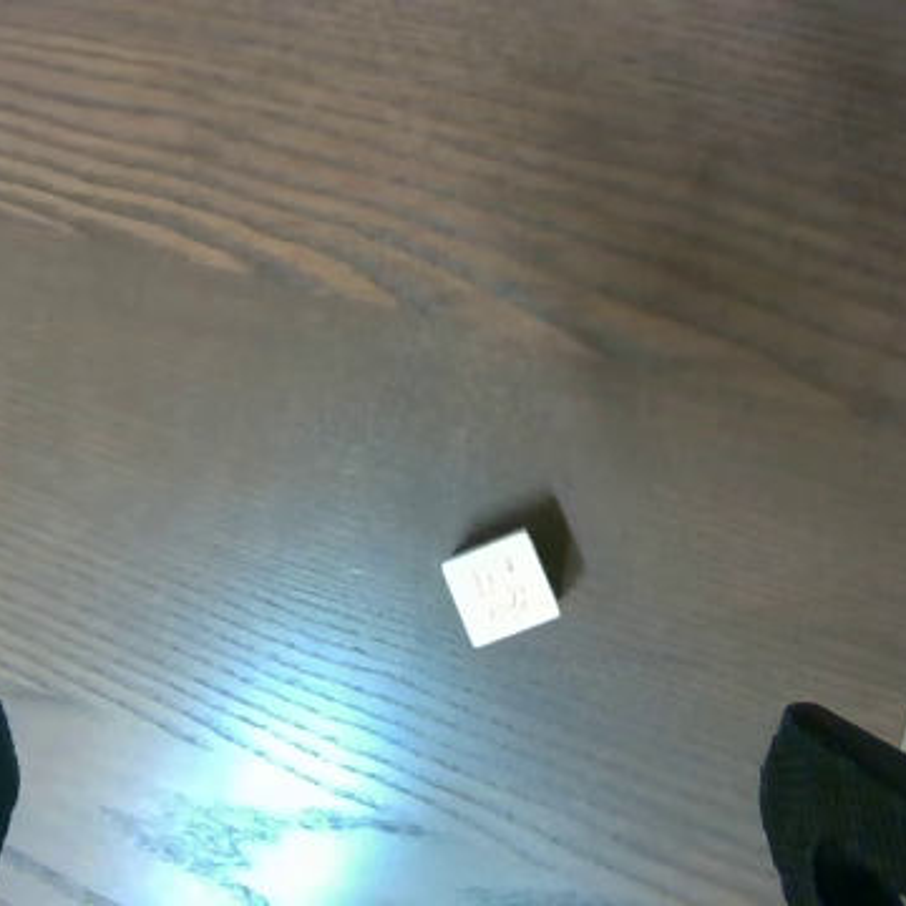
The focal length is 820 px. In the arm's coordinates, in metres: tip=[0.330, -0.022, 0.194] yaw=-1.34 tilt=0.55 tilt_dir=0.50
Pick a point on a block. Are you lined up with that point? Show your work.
Block: at (502, 590)
Going straight down, the gripper lands at: (461, 596)
Offset right in the image ~ 0.014 m
Offset up in the image ~ 0.003 m
Image right, in the arm's axes = (cos(yaw), sin(yaw)) = (cos(-1.34), sin(-1.34)) = (0.229, -0.973)
Image up, in the arm's axes = (-sin(yaw), cos(yaw)) = (0.973, 0.229)
Move = offset right * image right + offset up * image up = 0.014 * (0.229, -0.973) + 0.003 * (0.973, 0.229) = (0.006, -0.013) m
Goal = tip + move = (0.330, -0.022) + (0.006, -0.013) = (0.336, -0.035) m
Distance to move = sqrt(0.006**2 + (-0.013)**2) = 0.014 m
Lined up (within 0.02 m)? 0.014 < 0.02, so yes
